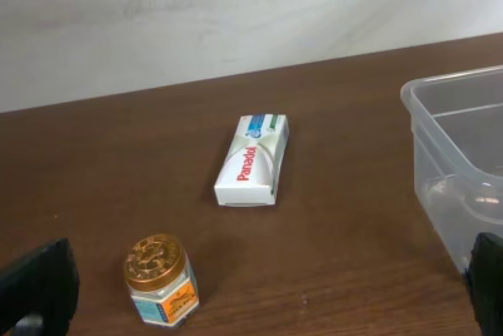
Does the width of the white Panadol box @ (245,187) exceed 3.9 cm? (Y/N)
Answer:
Y
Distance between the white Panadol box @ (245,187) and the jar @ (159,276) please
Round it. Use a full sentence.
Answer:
The white Panadol box @ (245,187) and the jar @ (159,276) sit about 12 cm from each other.
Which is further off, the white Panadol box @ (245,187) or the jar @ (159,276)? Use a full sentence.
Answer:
Between the jar @ (159,276) and the white Panadol box @ (245,187), the one that lies farther from the camera is the white Panadol box.
